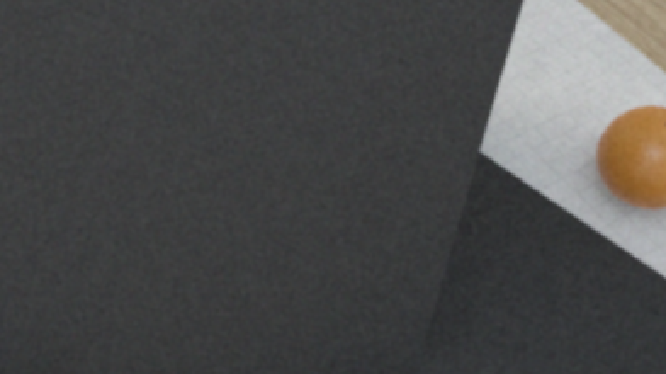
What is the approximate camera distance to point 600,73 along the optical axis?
0.698m

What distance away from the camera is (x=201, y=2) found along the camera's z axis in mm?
280

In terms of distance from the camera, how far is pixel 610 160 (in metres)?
0.601

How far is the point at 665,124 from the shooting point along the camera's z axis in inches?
23.34

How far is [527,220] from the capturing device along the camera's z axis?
0.615m

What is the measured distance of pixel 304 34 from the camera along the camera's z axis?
0.307 metres

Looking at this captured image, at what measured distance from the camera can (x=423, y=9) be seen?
319 mm
